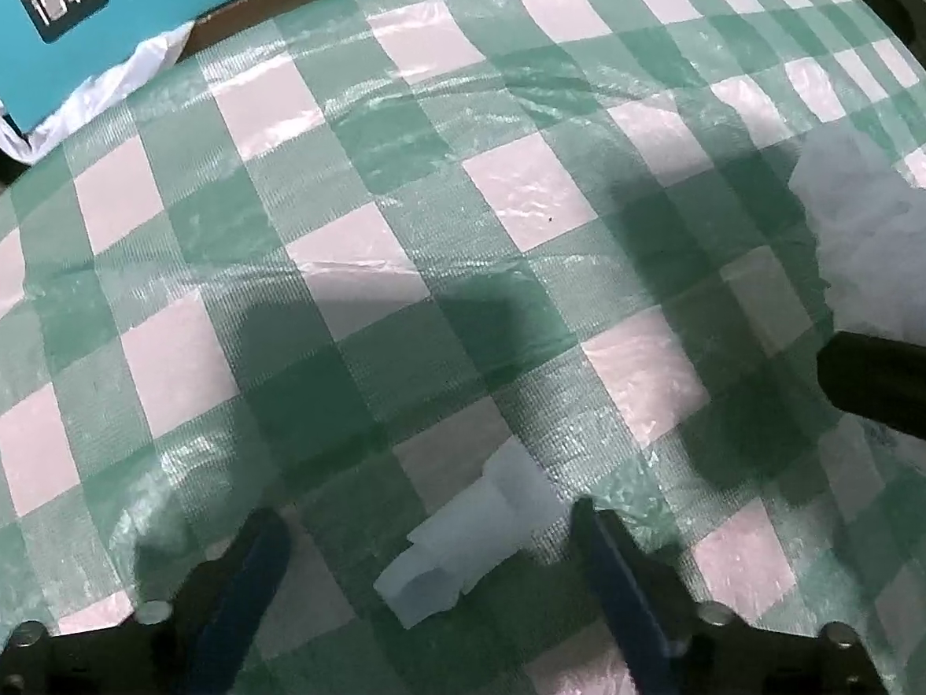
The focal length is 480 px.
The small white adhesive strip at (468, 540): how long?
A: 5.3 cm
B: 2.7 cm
A: 5.3 cm
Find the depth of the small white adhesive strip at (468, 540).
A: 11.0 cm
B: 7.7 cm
A: 11.0 cm
